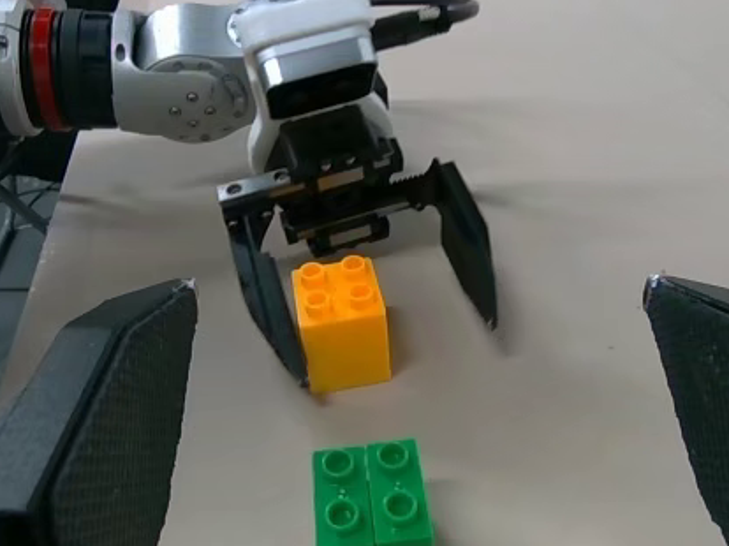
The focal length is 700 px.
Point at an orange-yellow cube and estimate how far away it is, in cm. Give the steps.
Location: (338, 303)
Edges: (333, 264), (353, 385)
Size in the image = √((353 - 333)² + (385 - 264)²) = 123 px
True size ≈ 4.9 cm
Distance from the camera = focal length · true size / size in the image = 700 · 4.9 / 123 = 27.9 cm
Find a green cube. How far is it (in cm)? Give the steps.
Location: (342, 509)
Edges: (316, 518), (371, 512)
Size in the image = √((371 - 316)² + (518 - 512)²) = 55 px
True size ≈ 1.5 cm
Distance from the camera = focal length · true size / size in the image = 700 · 1.5 / 55 = 19.1 cm
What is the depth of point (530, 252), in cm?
32.8
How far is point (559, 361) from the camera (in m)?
0.278
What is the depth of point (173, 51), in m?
0.314
